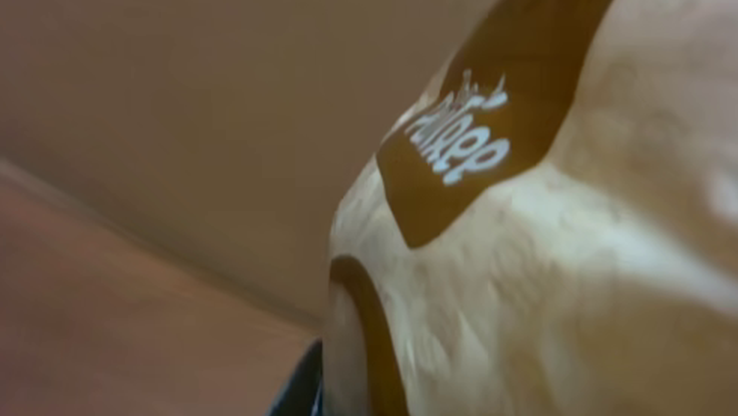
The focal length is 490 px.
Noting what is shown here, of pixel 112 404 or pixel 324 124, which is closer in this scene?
pixel 324 124

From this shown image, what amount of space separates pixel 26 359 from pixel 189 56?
13.49 inches

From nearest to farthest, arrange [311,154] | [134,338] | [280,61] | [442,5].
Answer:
[442,5], [280,61], [311,154], [134,338]

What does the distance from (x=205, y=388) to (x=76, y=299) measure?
18.9 cm

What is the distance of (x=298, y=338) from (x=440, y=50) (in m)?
0.359

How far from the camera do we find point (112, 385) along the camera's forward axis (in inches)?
19.46

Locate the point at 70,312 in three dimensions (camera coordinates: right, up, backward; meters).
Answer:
(-0.324, -0.113, -0.545)

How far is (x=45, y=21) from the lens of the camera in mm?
512

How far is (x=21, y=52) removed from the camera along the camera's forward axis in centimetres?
56.1

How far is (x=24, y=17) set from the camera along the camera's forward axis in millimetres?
522

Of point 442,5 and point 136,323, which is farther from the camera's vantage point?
point 136,323

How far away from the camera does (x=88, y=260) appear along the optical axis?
1.969ft

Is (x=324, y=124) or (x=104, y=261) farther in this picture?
(x=104, y=261)

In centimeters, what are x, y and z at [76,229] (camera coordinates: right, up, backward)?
(-37.0, -2.7, -63.1)

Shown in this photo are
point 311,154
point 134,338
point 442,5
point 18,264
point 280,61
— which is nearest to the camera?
point 442,5

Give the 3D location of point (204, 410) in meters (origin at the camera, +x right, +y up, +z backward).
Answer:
(-0.160, -0.197, -0.487)

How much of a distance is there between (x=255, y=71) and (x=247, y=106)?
0.039 meters

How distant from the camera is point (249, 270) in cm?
60.8

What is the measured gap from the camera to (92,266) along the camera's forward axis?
0.594 meters

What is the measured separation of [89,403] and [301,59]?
38.1 cm

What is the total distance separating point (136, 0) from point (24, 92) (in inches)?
10.69

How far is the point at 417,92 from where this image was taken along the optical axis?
0.375 meters

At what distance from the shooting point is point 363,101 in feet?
1.318
